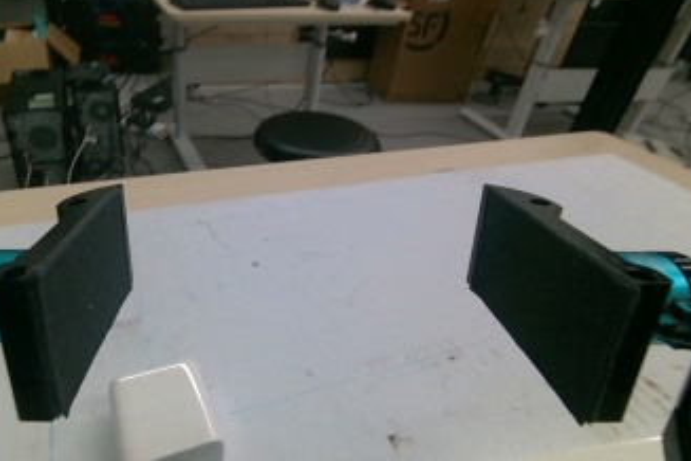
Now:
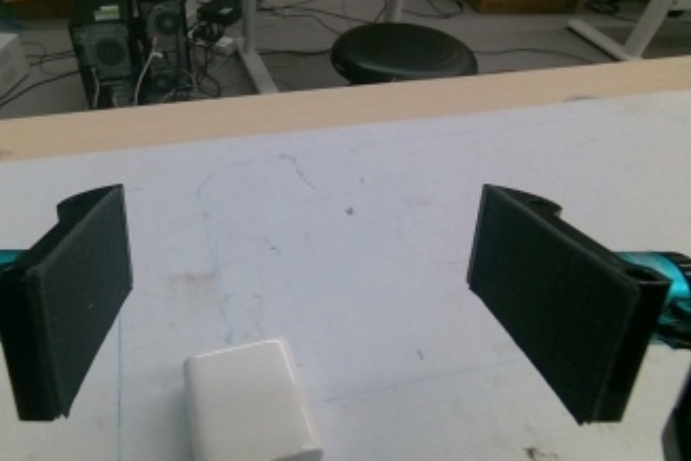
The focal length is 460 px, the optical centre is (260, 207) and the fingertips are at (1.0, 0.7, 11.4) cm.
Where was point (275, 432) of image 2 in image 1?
[183, 430]
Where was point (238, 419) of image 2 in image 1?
[153, 423]
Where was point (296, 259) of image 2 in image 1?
[209, 303]
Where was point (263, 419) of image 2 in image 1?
[173, 422]
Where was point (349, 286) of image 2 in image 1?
[253, 323]
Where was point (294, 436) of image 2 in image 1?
[198, 432]
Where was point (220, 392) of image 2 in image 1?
[139, 404]
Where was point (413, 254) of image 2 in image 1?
[306, 296]
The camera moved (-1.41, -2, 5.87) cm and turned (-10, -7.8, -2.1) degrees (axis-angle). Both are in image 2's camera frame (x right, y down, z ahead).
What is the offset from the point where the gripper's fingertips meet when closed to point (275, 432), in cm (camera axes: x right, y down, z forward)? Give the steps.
Same point in image 1: (183, 430)
Lens distortion: small
Without the rotation = (183, 430) rotated by (10, 7.8, 2.1) degrees = (243, 334)
Disparity in y = 334 - 432 = -98 px
Pixels from centre = 334 - 207 = 127 px
Depth = (focal length × move down - pixels from centre × move ahead) / disparity = (460 × (-2) - 127 × 5.87) / (-98) = (-920 - 745.49) / (-98) = -1665.49 / (-98) = 17.0 cm
Right of the camera = (x - centre x) × depth / focal length = (275 - 260) × 17.0 / 460 = 0.6 cm
Down from the camera = (y - centre y) × depth / focal length = (432 - 207) × 17.0 / 460 = 8.3 cm
From the fingertips = (right, down, depth) - fingertips = (0.6, 8.3, 17.0) - (1.0, 0.7, 11.4) = (-0.4, 7.6, 5.6) cm
Between the fingers? no
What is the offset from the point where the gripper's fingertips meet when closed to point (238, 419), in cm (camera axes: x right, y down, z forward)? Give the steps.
Same point in image 1: (153, 423)
Lens distortion: small
Without the rotation = (153, 423) rotated by (10, 7.8, 2.1) degrees = (216, 325)
Disparity in y = 325 - 419 = -94 px
Pixels from centre = 325 - 207 = 118 px
Depth = (focal length × move down - pixels from centre × move ahead) / disparity = (460 × (-2) - 118 × 5.87) / (-94) = (-920 - 692.66) / (-94) = -1612.66 / (-94) = 17.2 cm
Right of the camera = (x - centre x) × depth / focal length = (238 - 260) × 17.2 / 460 = -0.8 cm
Down from the camera = (y - centre y) × depth / focal length = (419 - 207) × 17.2 / 460 = 7.9 cm
From the fingertips = (right, down, depth) - fingertips = (-0.8, 7.9, 17.2) - (1.0, 0.7, 11.4) = (-1.8, 7.2, 5.8) cm
Between the fingers? no
